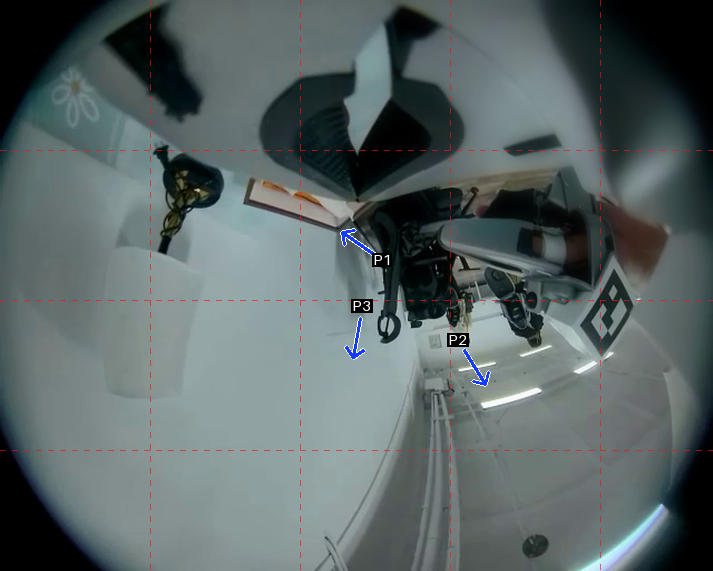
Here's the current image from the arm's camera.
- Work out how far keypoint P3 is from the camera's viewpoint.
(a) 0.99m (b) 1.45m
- a
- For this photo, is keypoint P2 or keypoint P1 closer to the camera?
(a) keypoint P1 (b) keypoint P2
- a
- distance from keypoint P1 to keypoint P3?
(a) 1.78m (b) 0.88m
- b
